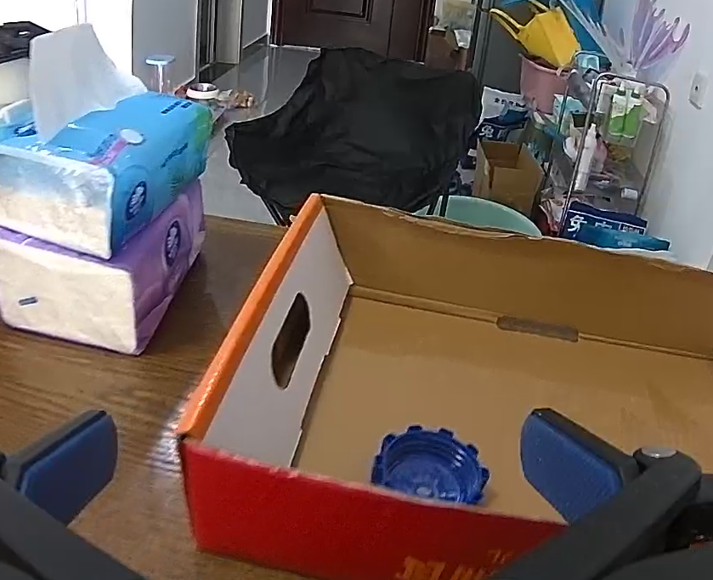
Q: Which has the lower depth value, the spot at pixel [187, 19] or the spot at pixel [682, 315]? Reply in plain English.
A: The nearer to the camera, of the spot at pixel [187, 19] and the spot at pixel [682, 315], is the spot at pixel [682, 315].
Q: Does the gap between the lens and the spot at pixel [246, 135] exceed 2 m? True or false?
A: false
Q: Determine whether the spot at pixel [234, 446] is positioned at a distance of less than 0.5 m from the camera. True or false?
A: true
